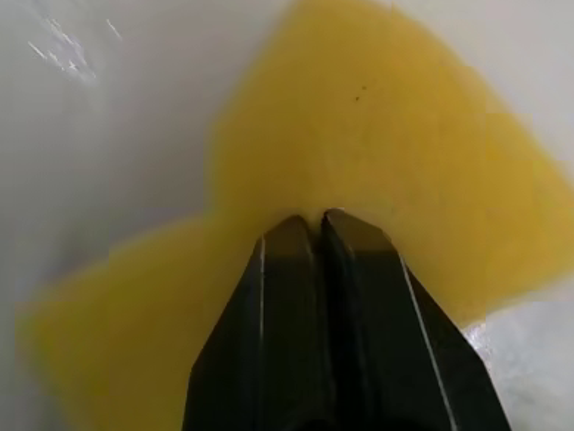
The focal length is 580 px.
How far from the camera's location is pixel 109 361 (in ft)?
0.317

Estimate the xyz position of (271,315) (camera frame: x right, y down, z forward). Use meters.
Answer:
(-0.002, 0.011, 0.068)

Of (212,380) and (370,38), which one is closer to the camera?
(212,380)

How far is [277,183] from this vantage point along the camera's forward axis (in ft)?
0.320

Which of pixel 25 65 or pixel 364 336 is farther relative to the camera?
pixel 25 65

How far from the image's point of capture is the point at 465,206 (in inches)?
3.82

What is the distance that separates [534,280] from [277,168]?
0.047m

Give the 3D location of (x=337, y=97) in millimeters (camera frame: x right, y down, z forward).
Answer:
(9, -20, 97)

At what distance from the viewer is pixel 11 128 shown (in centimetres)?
13.0

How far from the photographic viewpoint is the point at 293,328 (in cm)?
6.7

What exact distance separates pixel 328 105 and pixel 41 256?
67mm

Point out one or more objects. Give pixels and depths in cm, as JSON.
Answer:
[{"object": "flat yellow sponge", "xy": [414, 168], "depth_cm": 9.7}]

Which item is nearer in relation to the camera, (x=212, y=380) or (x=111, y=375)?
(x=212, y=380)

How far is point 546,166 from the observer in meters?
0.100

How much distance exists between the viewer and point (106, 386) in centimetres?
9.6

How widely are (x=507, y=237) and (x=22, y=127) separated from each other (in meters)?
0.105

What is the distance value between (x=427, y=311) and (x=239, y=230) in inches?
1.49

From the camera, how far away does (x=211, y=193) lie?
100 millimetres
